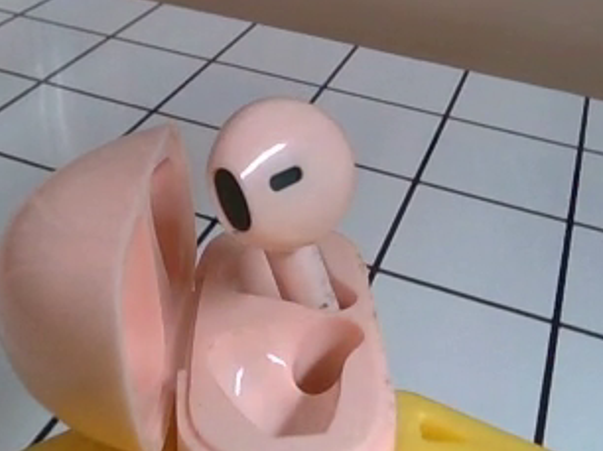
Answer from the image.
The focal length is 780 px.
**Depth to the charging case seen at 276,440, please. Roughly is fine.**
Maybe 3 inches.

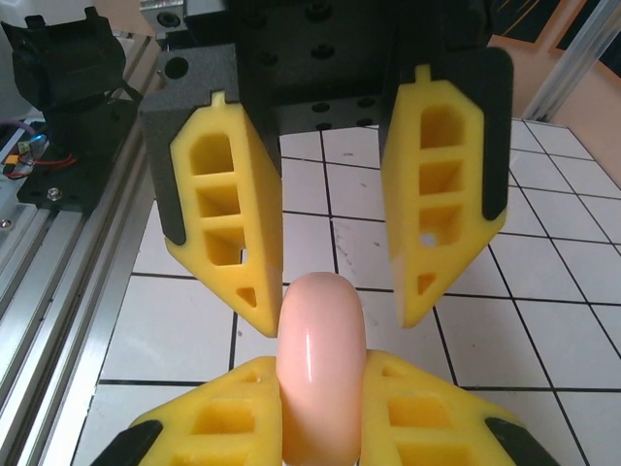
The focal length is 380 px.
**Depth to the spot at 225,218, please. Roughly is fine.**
Maybe 4 inches.

